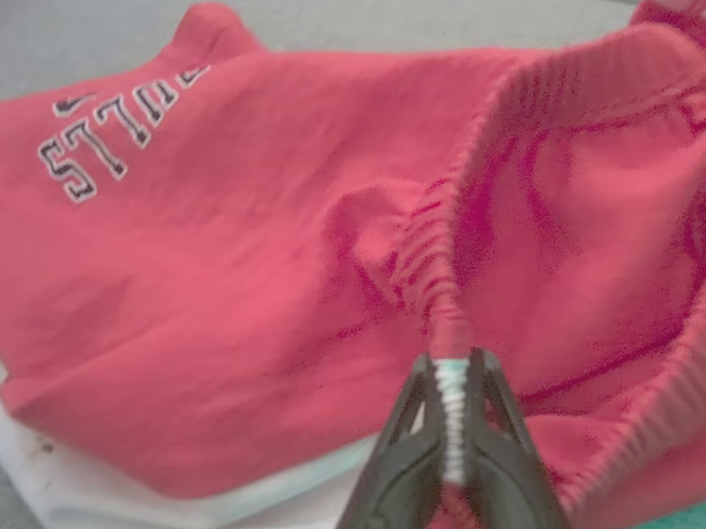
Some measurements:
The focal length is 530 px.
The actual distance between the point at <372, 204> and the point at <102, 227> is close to 3.3 inches.
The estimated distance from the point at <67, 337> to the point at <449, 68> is 4.5 inches.
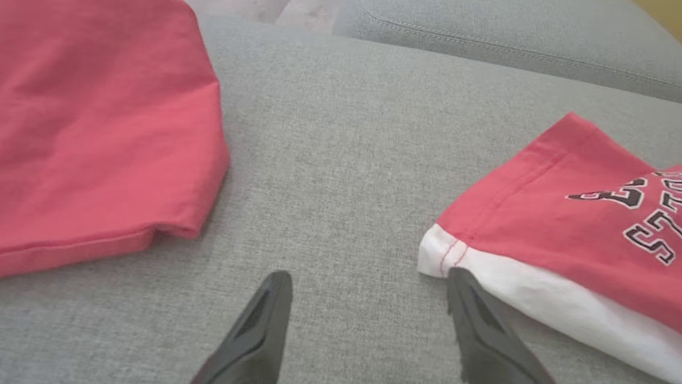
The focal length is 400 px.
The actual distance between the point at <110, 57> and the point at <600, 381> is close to 9.8 inches.
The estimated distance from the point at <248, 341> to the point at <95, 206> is 4.4 inches.
